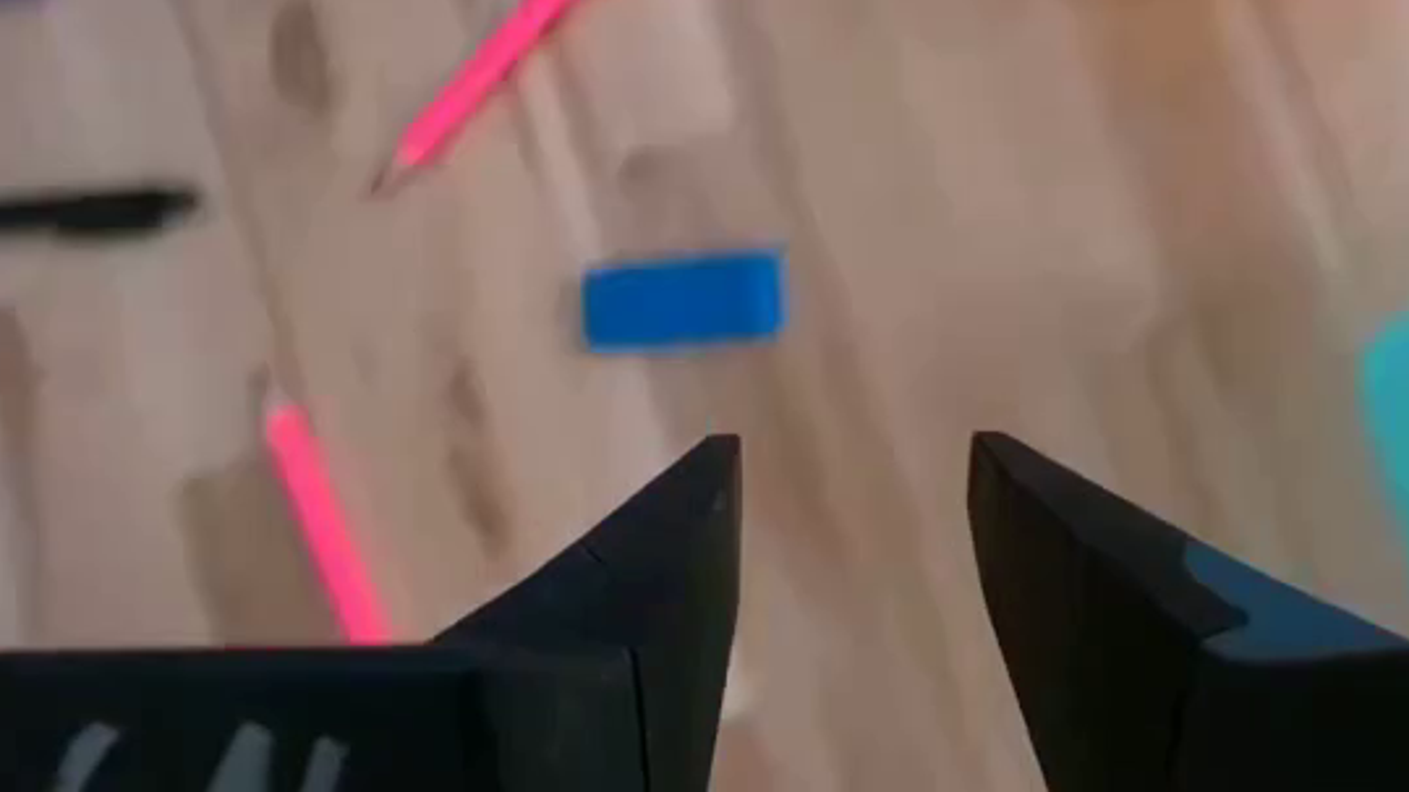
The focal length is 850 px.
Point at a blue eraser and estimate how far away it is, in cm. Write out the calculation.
Position in the image: (683, 299)
Opposite edges: (581, 314), (786, 289)
Size in the image = sqrt((786 - 581)**2 + (314 - 289)**2) = 207 px
Actual size ~ 5.3 cm
Depth = focal length * actual size / size in the image = 850 * 5.3 / 207 = 21.8 cm
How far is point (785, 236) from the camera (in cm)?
21.6
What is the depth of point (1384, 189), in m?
0.205
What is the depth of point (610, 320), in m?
0.217
